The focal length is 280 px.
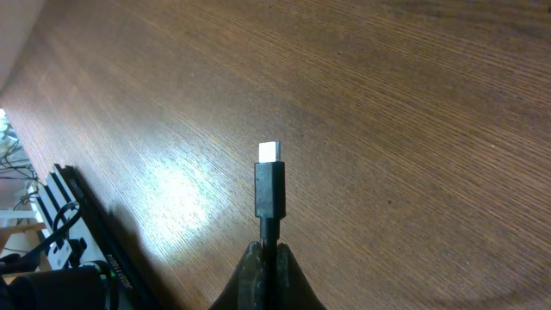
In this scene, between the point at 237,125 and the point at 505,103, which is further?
the point at 237,125

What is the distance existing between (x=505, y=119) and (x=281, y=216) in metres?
0.159

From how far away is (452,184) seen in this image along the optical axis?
0.557 feet

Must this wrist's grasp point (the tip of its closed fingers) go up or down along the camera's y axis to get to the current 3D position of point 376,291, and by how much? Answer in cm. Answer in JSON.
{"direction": "down", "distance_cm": 5.3}

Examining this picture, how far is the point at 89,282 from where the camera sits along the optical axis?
9.28 inches

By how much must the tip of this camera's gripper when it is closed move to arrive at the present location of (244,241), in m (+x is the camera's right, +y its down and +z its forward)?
(-0.024, 0.037, 0.136)

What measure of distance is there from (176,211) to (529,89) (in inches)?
11.22

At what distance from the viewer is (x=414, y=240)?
17.3 cm

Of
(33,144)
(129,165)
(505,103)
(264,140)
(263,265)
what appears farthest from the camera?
(33,144)

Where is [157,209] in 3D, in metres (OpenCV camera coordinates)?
(-0.119, 0.057, 0.286)

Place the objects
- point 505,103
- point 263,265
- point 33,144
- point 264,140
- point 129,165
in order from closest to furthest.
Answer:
point 263,265
point 505,103
point 264,140
point 129,165
point 33,144

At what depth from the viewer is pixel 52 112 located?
17.55 inches

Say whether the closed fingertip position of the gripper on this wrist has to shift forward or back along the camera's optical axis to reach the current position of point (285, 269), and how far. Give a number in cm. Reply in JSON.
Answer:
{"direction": "back", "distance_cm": 2.3}

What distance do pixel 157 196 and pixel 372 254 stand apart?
21.4cm

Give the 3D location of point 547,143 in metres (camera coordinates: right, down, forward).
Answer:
(0.151, -0.006, 0.153)

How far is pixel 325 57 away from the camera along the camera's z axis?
0.229 m

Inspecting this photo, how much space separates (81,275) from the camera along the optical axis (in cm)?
23.7

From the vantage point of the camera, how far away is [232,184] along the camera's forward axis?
0.248 m

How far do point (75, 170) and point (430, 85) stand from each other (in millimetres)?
427

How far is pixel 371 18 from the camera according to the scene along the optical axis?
21.8 cm

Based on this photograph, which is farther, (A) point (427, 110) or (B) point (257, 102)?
(B) point (257, 102)

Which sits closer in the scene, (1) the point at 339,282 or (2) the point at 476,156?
(2) the point at 476,156

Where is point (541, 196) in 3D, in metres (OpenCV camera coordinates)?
(0.145, 0.023, 0.149)

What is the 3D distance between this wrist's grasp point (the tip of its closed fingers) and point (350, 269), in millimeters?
115

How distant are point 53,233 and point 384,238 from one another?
1.103 feet

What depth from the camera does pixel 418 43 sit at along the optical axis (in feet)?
0.645

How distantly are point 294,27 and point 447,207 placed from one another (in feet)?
0.618
